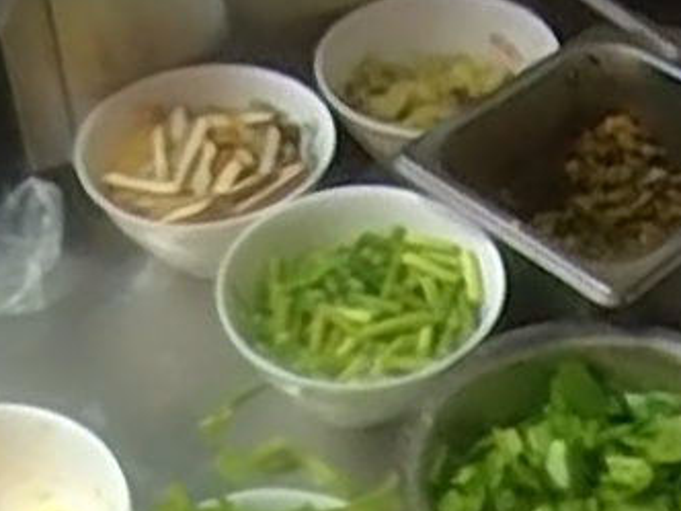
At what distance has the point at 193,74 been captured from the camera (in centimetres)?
89.8

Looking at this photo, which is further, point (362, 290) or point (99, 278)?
point (99, 278)

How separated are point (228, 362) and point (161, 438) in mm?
55

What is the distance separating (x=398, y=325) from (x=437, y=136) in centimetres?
10.9

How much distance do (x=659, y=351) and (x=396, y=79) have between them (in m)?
0.295

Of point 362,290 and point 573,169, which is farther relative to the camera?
point 573,169

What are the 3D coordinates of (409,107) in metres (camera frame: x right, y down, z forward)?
(0.042, -0.090, 0.920)

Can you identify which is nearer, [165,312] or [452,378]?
[452,378]

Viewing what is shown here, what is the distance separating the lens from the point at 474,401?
0.731 metres

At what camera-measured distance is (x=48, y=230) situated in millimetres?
896

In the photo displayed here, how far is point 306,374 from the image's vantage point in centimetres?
73.9

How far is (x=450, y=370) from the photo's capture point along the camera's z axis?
2.388 feet

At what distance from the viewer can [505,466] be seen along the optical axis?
0.683m

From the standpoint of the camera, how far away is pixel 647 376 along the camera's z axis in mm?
733

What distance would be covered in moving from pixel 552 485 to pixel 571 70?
25.3cm

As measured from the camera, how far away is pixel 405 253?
79.6 cm

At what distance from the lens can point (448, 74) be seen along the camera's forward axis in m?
0.937

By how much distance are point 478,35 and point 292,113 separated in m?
0.144

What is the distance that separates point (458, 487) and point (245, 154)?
258mm

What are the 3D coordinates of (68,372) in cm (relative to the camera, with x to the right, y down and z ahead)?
(-15.2, 6.6, 84.3)

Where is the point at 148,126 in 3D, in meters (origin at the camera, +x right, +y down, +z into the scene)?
(-0.112, -0.076, 0.883)
